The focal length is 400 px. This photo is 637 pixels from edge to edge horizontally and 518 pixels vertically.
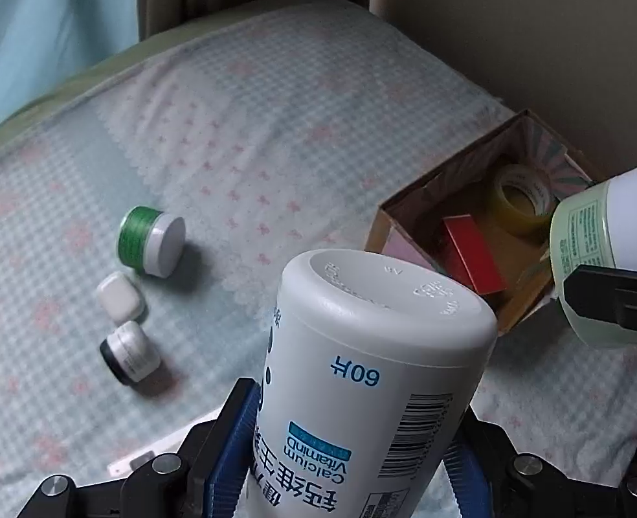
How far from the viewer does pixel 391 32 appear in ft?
2.356

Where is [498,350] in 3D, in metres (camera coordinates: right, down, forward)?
(0.205, 0.103, 0.414)

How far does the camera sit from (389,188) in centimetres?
51.2

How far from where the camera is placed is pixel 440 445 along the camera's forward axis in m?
0.078

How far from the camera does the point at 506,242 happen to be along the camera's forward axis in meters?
0.486

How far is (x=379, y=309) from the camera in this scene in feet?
0.232

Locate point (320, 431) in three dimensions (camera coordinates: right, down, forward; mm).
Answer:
(0, 34, 74)

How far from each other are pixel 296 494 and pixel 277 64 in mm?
673

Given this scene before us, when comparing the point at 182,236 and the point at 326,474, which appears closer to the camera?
the point at 326,474

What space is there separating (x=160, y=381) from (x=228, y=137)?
0.337 metres

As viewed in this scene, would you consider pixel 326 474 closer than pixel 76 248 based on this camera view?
Yes

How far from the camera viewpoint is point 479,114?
0.605 metres

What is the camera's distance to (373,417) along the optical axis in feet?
0.230

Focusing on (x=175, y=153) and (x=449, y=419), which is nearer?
(x=449, y=419)

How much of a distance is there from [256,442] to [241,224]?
39.6 centimetres

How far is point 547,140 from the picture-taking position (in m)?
0.485

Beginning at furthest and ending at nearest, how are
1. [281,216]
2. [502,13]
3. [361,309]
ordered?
1. [502,13]
2. [281,216]
3. [361,309]

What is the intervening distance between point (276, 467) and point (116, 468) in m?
0.346

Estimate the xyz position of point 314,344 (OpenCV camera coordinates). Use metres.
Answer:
(-0.001, 0.016, 0.072)

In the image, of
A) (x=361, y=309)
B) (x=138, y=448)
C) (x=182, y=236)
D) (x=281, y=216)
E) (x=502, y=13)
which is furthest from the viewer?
(x=502, y=13)

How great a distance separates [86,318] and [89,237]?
0.355 feet

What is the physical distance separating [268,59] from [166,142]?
245mm

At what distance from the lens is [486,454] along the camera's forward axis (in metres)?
0.076
